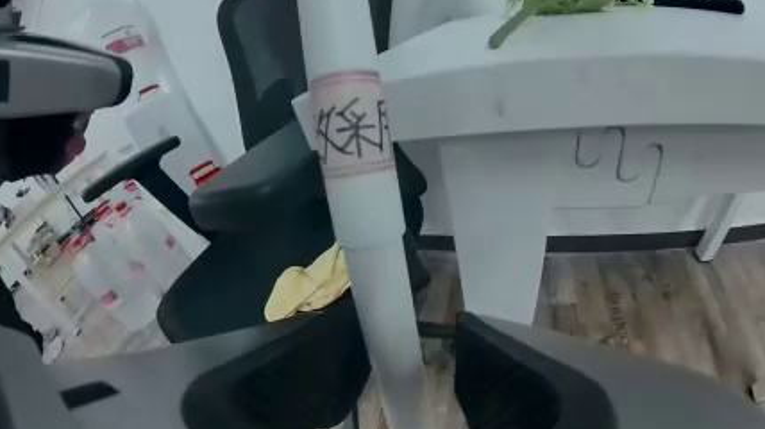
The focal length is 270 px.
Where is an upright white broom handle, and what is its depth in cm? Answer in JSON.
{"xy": [358, 183], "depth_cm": 7.5}
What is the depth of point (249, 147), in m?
0.648
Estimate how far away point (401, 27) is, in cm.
58.8
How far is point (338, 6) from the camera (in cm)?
6.8
